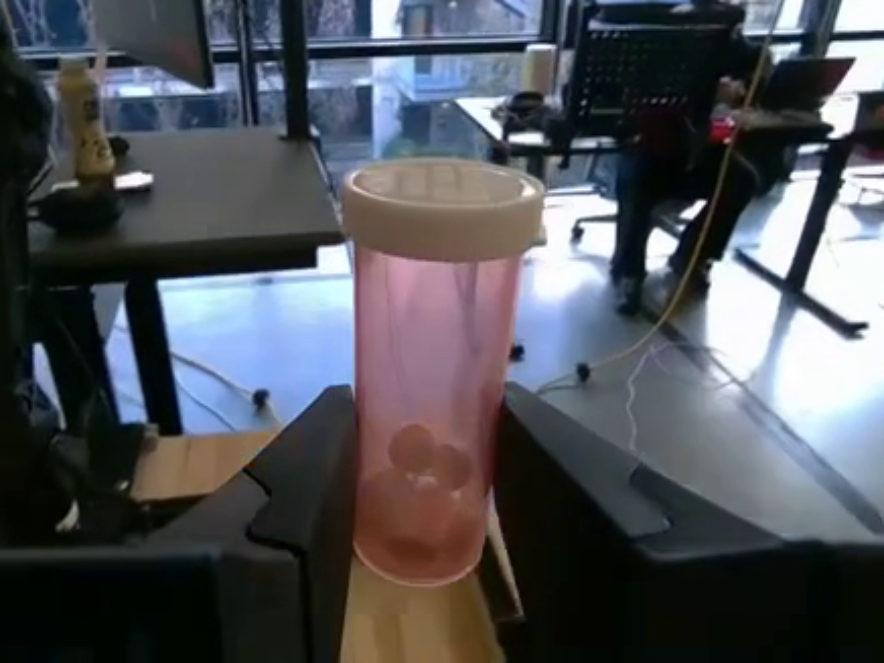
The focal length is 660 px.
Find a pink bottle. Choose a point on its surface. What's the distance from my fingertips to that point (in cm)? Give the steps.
Where the fingertips would meet: pixel (430, 412), depth ≈ 10.9 cm
Pink bottle: pixel (440, 213), depth ≈ 8.0 cm
Forward = object depth − fingertip depth = 8.0 − 10.9 = -2.9 cm
Right of the fingertips ≈ -0.2 cm
Down from the fingertips ≈ -2.9 cm
Straight-line distance = √(forward² + right² + down²) = √((-2.9)² + (-0.2)² + (-2.9)²) = 4.1 cm
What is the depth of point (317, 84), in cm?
353.1
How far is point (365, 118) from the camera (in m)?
3.638
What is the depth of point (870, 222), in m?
3.435
